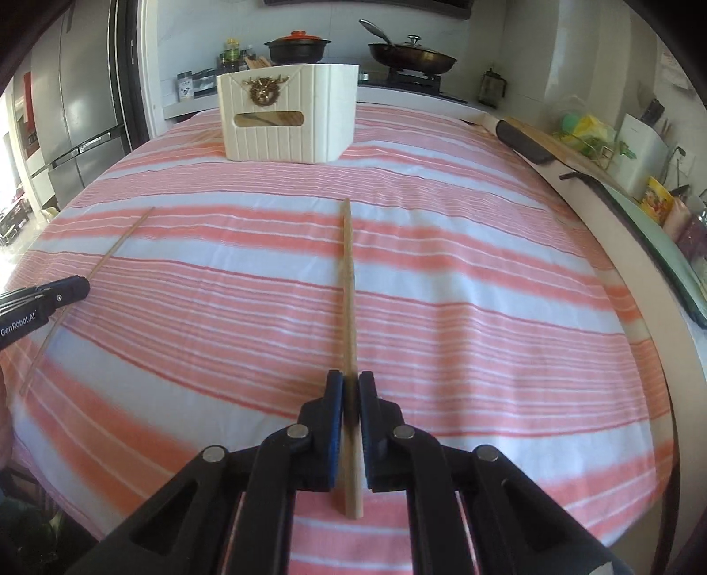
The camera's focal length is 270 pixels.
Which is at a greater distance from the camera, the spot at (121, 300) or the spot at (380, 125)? The spot at (380, 125).
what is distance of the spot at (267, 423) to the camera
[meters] 0.111 m.
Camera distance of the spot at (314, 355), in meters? 0.138 m.
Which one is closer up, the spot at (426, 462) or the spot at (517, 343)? The spot at (426, 462).
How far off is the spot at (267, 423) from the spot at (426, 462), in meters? 0.077 m.
